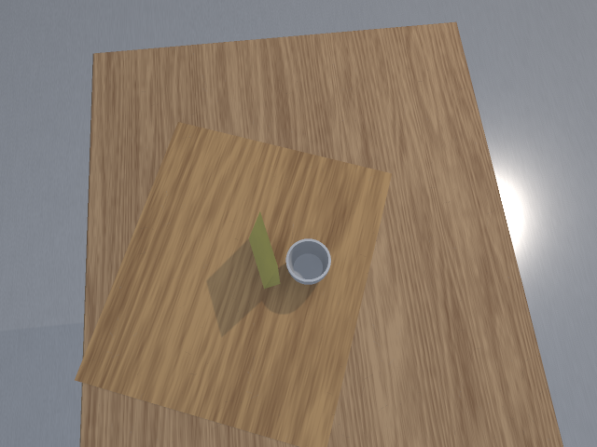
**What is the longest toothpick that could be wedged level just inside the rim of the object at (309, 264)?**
5 cm

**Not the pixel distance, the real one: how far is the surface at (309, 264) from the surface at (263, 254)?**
7 cm

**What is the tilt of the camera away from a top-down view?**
20 deg

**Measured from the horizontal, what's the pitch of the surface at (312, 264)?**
0 deg

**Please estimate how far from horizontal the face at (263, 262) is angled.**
75 deg

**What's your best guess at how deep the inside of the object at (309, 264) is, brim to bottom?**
3 cm

